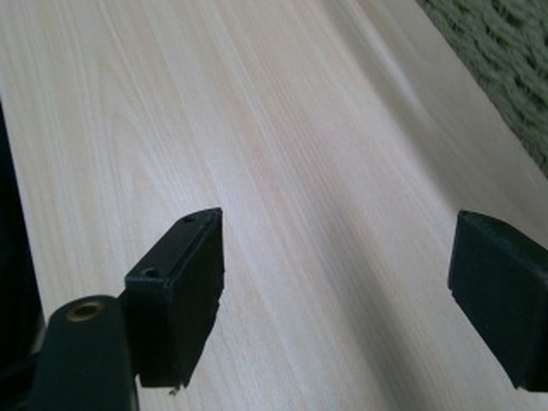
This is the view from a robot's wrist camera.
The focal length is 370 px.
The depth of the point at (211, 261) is 0.090 meters.
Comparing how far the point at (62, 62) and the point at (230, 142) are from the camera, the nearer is the point at (230, 142).
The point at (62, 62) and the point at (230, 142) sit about 0.131 meters from each other.
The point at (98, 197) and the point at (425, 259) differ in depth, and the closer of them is the point at (425, 259).
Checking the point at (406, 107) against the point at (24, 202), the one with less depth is the point at (406, 107).
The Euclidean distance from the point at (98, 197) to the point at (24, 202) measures 0.046 meters.
